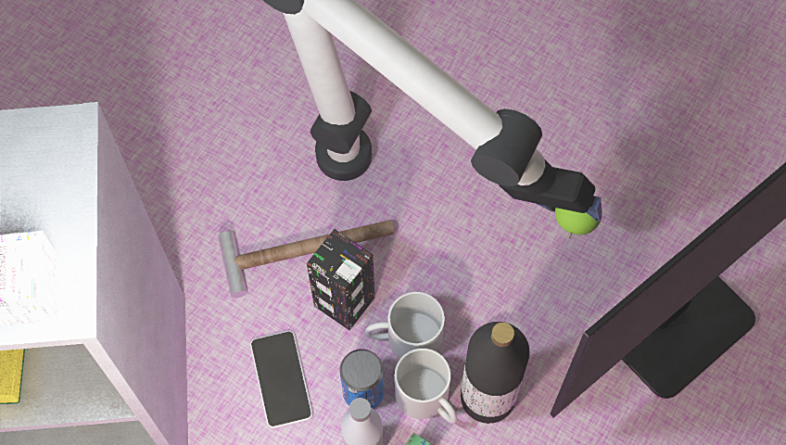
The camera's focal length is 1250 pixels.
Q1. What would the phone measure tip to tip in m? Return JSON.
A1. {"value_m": 0.15}

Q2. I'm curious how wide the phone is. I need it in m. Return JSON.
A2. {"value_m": 0.07}

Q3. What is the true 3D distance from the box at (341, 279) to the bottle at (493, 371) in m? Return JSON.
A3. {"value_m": 0.28}

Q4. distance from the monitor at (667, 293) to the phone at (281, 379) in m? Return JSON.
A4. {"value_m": 0.65}

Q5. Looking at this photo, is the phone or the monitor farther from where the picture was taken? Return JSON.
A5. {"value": "phone"}

